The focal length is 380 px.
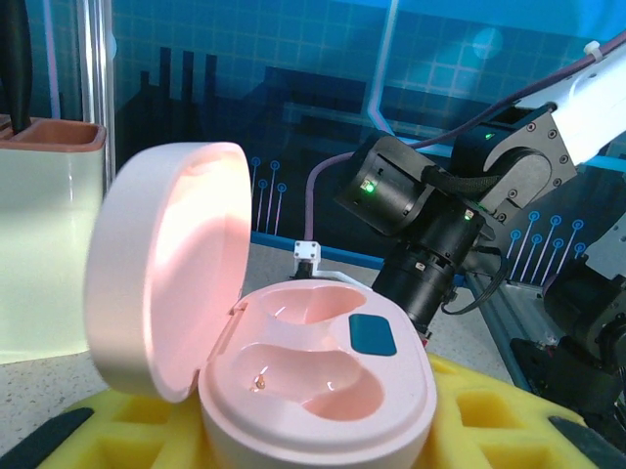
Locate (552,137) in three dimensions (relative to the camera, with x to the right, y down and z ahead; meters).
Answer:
(0.172, -0.070, 0.271)

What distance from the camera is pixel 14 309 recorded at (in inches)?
12.70

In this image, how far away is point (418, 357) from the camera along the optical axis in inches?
2.57

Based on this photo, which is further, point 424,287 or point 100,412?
point 424,287

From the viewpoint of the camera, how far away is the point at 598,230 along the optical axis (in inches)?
25.21

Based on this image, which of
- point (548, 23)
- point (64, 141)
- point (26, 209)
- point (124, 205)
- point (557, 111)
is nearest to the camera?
point (124, 205)

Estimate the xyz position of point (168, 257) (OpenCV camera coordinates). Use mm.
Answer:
(-23, 4, 62)

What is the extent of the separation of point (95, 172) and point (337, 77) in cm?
44.3

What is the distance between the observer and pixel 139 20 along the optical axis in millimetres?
657

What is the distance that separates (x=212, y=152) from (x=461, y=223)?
0.902 feet

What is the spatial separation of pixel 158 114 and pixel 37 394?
0.53 m

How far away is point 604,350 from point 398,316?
1.232 ft

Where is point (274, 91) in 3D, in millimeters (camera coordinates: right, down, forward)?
(-67, -248, 660)

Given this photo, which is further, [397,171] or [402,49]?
[402,49]

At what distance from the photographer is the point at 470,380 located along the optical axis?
0.07m

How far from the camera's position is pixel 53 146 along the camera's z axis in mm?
284

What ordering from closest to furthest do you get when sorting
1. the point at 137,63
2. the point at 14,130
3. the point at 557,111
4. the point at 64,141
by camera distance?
the point at 557,111 < the point at 14,130 < the point at 64,141 < the point at 137,63

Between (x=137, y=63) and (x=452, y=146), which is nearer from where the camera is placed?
(x=452, y=146)

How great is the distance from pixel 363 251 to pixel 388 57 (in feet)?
1.12

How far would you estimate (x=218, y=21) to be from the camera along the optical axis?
63.7 cm

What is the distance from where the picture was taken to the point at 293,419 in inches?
1.99

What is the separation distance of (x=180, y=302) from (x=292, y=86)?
64.5 cm

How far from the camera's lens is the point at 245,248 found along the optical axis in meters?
0.09
